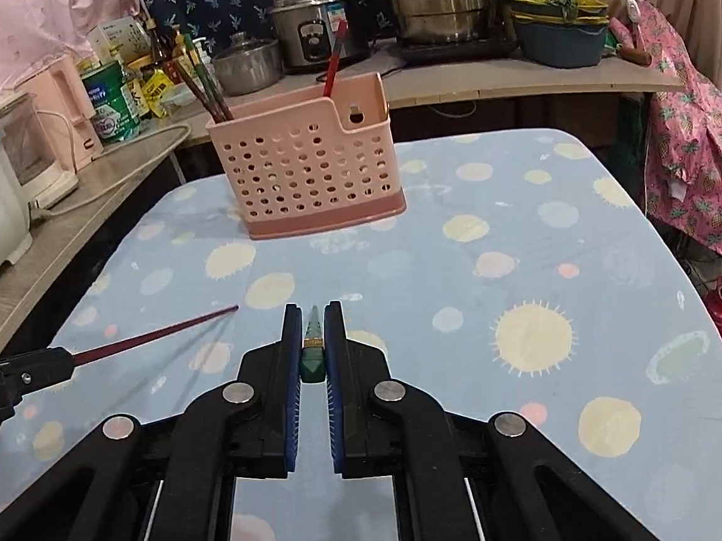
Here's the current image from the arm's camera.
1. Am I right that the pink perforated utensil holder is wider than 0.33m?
nope
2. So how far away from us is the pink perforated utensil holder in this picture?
around 0.395m
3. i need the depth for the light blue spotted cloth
around 0.289m
